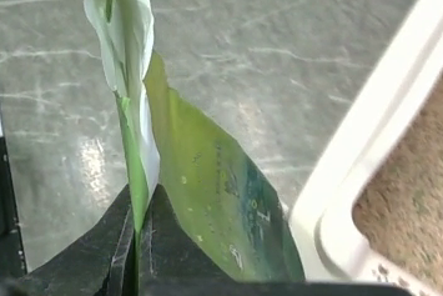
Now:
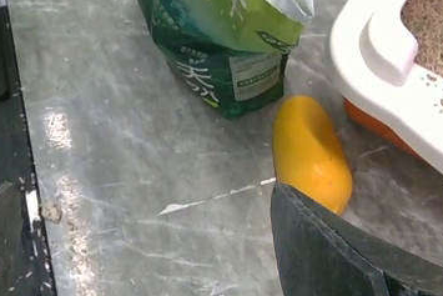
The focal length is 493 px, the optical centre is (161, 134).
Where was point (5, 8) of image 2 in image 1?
[2, 138]
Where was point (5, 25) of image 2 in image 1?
[3, 158]
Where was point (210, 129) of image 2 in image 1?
hidden
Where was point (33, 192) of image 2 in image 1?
out of view
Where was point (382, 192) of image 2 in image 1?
out of view
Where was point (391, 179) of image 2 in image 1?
out of view
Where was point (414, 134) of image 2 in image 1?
out of view
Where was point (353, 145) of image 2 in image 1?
hidden
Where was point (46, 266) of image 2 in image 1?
out of view
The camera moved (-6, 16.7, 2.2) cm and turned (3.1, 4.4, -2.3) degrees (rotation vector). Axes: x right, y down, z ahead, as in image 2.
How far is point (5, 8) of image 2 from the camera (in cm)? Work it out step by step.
Match in image 1: (2, 138)
Lens distortion: small
With the camera's turn undone = (2, 138) rotated by (-3.1, -4.4, 2.3) degrees = (-42, 158)
Disparity in y = 158 - 8 = 150 px
Pixels from centre = 158 - 134 = 24 px
Depth = (focal length × move down - pixels from centre × move ahead) / disparity = (493 × 16.7 - 24 × 2.2) / 150 = (8233.1 - 52.8) / 150 = 8180.3 / 150 = 54.5 cm
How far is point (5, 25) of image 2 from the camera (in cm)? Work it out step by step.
Match in image 1: (3, 158)
Lens distortion: small
With the camera's turn undone = (3, 158) rotated by (-3.1, -4.4, 2.3) degrees = (-42, 179)
Disparity in y = 179 - 25 = 154 px
Pixels from centre = 179 - 134 = 45 px
Depth = (focal length × move down - pixels from centre × move ahead) / disparity = (493 × 16.7 - 45 × 2.2) / 154 = (8233.1 - 99) / 154 = 8134.1 / 154 = 52.8 cm
